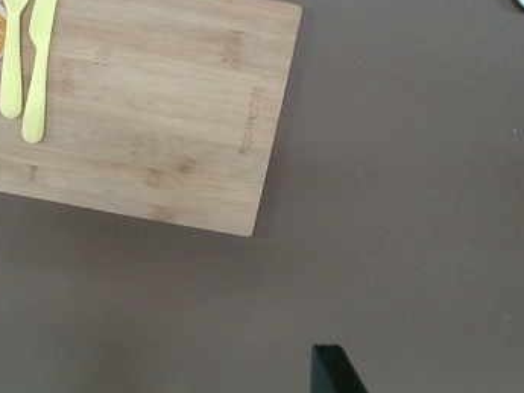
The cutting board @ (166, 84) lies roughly 0.43m from the fingertips.
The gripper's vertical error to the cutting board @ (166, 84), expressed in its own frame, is 0.08m up.
